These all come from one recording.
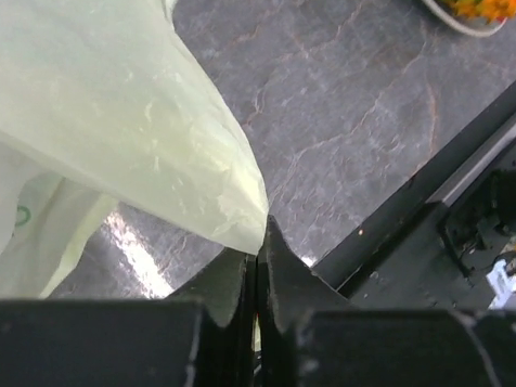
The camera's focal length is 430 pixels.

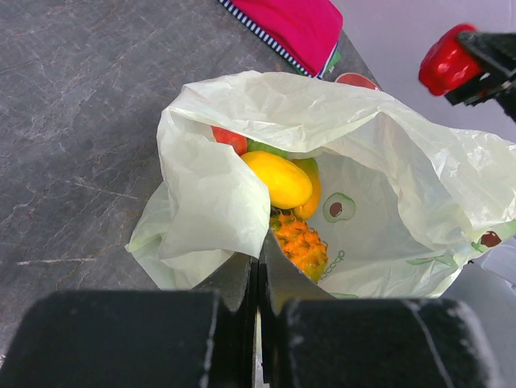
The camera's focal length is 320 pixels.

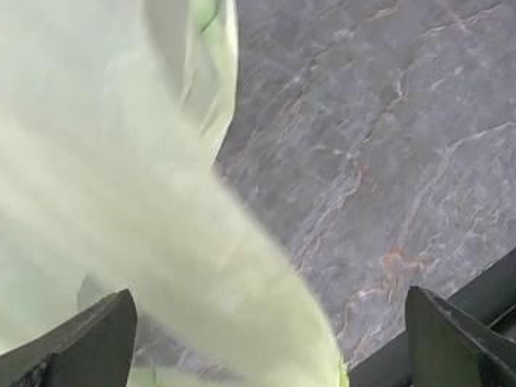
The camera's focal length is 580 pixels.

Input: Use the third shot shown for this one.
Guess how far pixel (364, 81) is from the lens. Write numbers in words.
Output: Thirty-four centimetres.
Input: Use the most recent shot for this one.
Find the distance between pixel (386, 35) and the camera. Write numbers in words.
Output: Thirty-five centimetres.
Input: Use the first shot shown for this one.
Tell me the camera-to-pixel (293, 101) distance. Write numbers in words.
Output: Thirty-one centimetres.
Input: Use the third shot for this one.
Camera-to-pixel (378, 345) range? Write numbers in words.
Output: Thirty-one centimetres.
